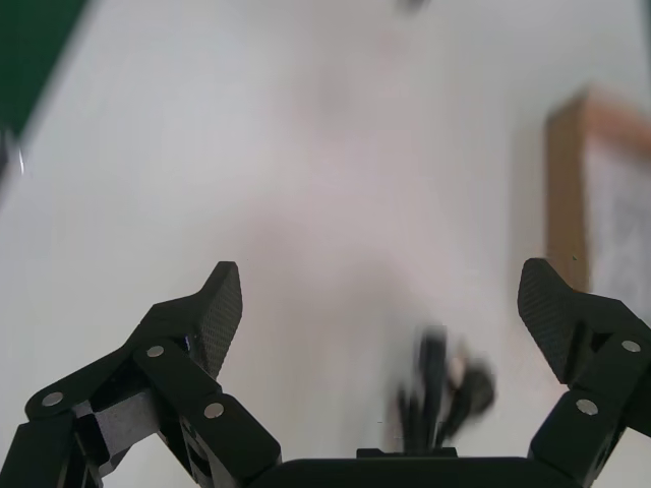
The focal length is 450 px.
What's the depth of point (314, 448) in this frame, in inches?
12.7
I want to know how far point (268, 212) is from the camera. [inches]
14.3
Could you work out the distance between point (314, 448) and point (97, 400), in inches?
10.4
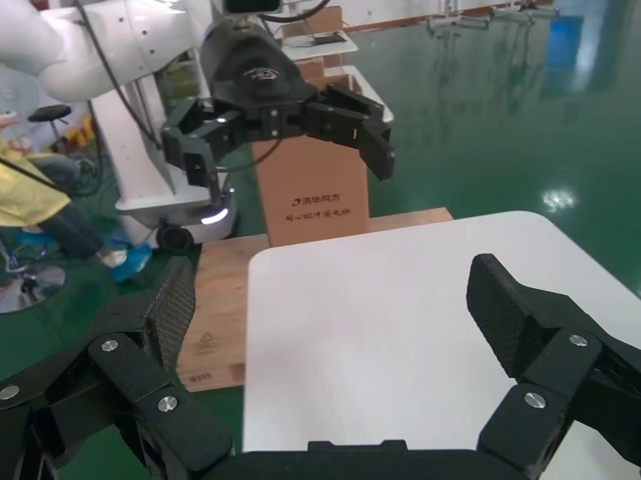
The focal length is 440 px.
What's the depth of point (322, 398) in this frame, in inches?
20.5
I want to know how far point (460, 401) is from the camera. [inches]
20.1
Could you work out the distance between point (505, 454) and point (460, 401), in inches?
19.2
